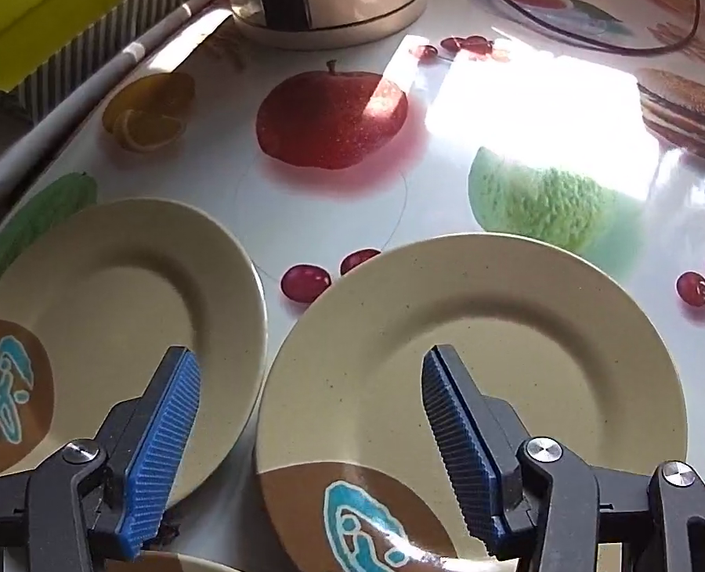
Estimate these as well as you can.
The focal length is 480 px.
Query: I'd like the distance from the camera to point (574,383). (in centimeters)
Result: 15.8
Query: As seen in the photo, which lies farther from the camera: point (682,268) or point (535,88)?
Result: point (535,88)
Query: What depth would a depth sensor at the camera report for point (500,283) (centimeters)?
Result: 17.5
